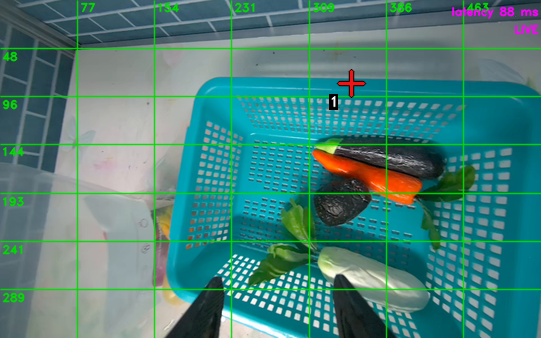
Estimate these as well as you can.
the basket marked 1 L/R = right
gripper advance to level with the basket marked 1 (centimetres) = 16
